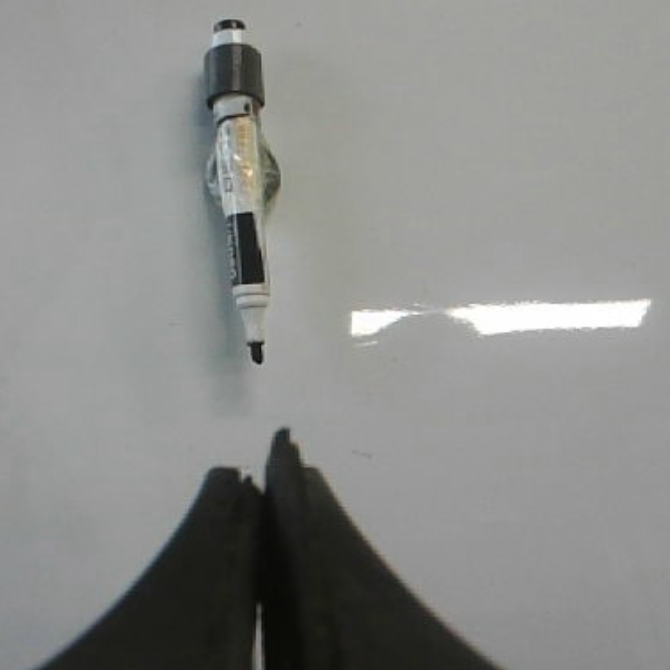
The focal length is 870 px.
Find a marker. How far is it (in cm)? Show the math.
Position in the image: (244, 178)
Endpoints: (218, 24), (265, 310)
Size in the image = sqrt((265 - 218)^2 + (310 - 24)^2) = 290 px
Real size: about 11.6 cm
Distance from the camera = focal length * real size / size in the image = 870 * 11.6 / 290 = 34.8 cm
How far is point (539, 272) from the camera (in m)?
0.359
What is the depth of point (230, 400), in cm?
35.8
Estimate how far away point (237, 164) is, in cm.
33.9
